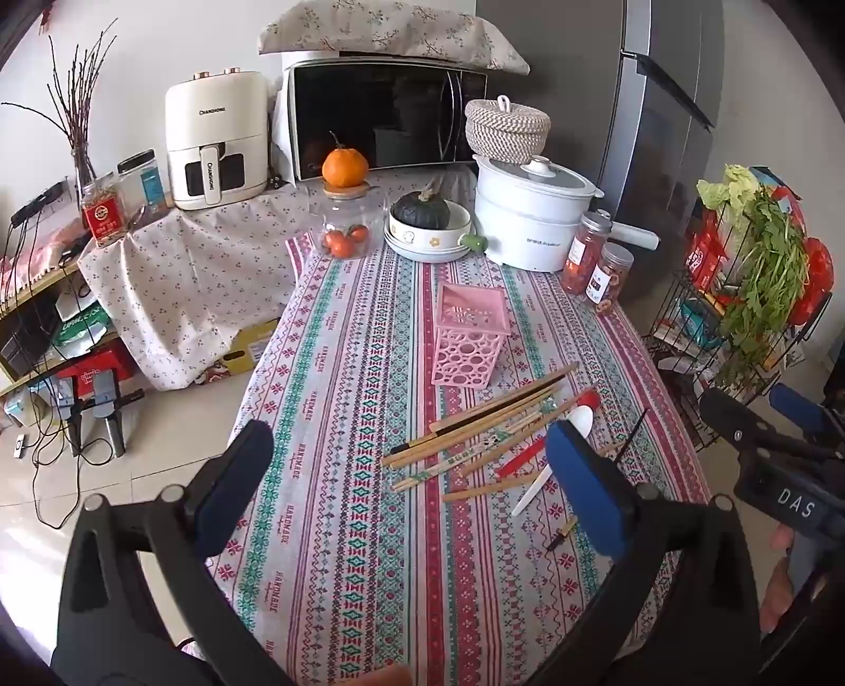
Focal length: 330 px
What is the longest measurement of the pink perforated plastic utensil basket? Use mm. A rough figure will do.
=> 117 mm
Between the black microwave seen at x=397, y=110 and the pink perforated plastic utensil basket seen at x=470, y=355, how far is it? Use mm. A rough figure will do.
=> 537 mm
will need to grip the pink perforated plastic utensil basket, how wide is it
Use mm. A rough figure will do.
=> 69 mm
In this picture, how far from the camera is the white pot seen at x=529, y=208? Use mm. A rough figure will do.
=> 474 mm
